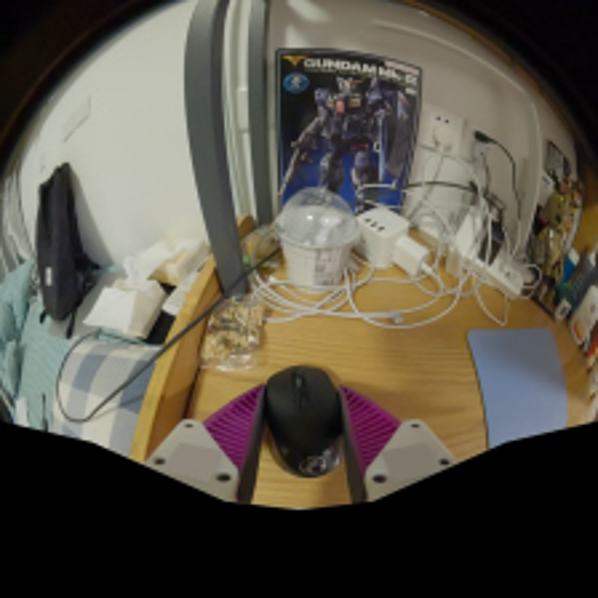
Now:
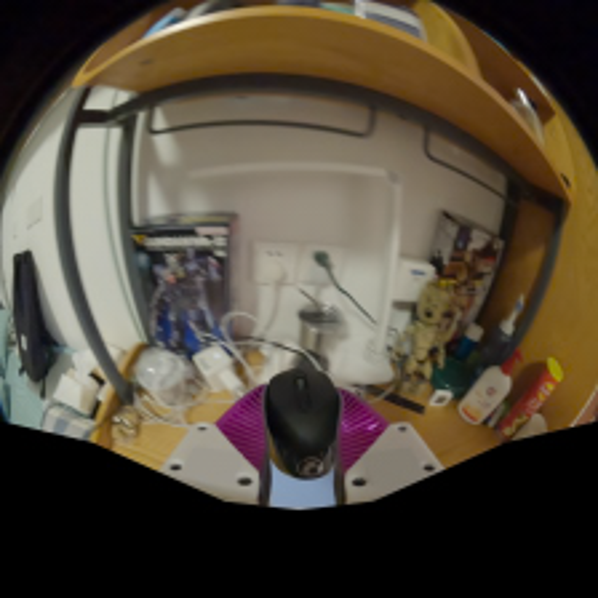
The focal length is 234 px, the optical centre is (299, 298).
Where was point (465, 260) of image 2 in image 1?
[569, 186]
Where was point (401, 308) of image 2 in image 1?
[528, 214]
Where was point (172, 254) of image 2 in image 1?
[346, 79]
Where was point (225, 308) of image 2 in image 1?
[405, 157]
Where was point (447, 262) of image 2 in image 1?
[561, 181]
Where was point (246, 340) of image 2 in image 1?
hidden
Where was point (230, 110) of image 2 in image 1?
out of view
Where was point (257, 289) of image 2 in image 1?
[420, 153]
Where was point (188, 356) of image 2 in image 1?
hidden
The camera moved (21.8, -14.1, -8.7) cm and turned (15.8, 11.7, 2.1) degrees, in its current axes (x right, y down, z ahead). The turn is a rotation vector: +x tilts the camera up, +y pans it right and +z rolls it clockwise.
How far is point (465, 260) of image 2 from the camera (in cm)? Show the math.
Match in image 1: (569, 186)
Lens distortion: too large to triangulate
Depth by eye: about 40.3 cm
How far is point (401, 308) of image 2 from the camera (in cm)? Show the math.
Match in image 1: (528, 214)
Lens distortion: too large to triangulate
Depth by eye: about 54.7 cm
